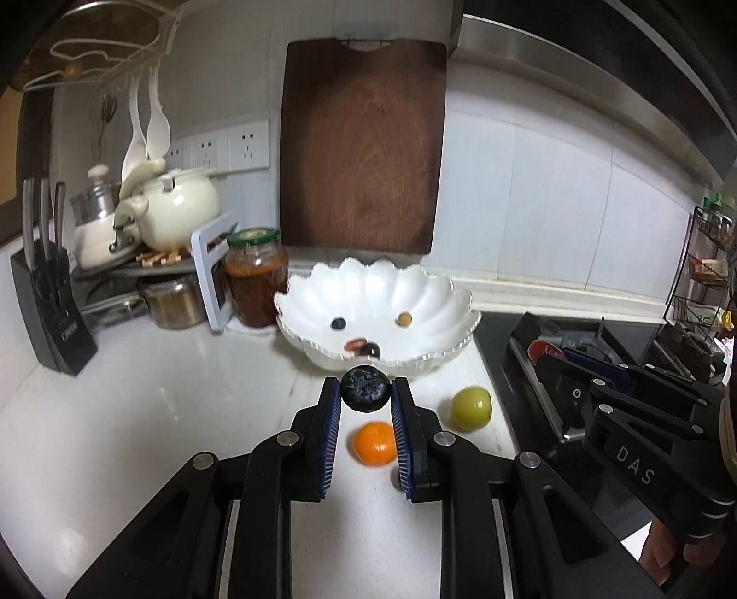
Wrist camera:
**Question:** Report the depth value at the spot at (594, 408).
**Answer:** It's roughly 0.088 meters from the lens.

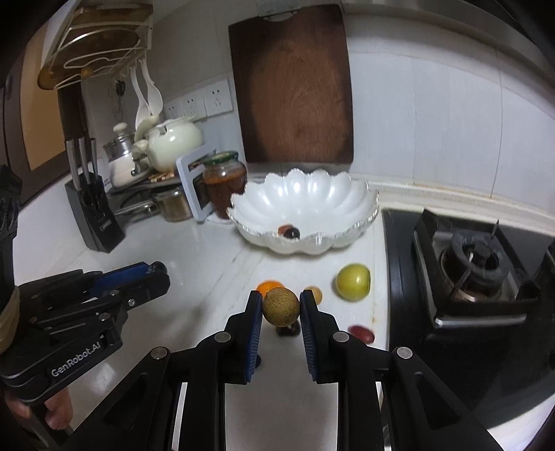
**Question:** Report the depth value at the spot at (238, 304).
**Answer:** It's roughly 0.290 meters from the lens.

